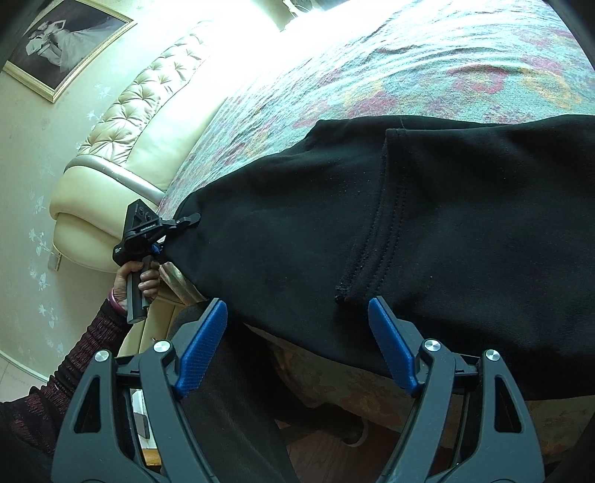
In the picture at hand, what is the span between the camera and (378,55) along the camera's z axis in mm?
284

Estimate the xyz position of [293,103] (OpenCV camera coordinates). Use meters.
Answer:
(-0.011, -0.289, 0.417)

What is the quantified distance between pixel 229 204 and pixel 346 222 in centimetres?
20.2

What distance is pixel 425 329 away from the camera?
0.113 metres

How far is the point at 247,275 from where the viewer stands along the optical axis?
0.241 meters

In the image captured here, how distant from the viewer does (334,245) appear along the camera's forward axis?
18.8cm

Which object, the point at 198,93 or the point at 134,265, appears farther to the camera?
the point at 198,93

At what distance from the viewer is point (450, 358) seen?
6.1 cm

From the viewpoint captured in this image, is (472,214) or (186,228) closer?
(472,214)

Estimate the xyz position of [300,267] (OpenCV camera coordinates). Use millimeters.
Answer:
(1, 22, 200)

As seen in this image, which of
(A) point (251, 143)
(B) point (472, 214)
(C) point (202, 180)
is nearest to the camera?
(B) point (472, 214)

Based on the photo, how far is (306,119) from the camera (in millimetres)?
336

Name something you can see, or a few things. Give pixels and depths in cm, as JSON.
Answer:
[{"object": "floral bedspread", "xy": [409, 67], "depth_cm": 22.4}, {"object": "cream tufted headboard", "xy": [123, 123], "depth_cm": 77.2}]

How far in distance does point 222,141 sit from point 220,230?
0.484 m

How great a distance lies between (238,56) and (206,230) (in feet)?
4.629

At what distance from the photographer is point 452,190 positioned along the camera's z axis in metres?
0.125

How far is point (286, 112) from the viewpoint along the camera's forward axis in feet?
1.363

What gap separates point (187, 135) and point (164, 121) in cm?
15.5
